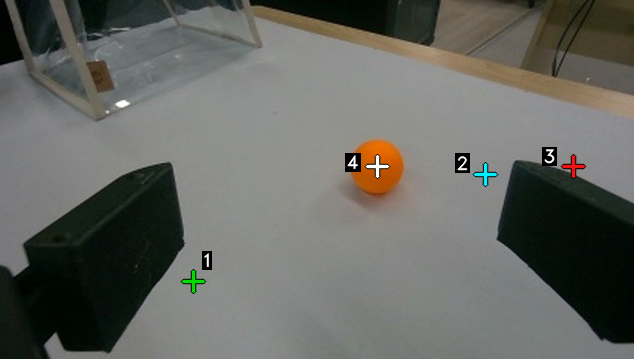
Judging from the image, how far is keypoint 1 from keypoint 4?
5.7 in
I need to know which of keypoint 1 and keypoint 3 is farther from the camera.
keypoint 3
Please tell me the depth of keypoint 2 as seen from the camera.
10.4 in
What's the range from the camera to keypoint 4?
9.1 in
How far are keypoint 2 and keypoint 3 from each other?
2.9 in
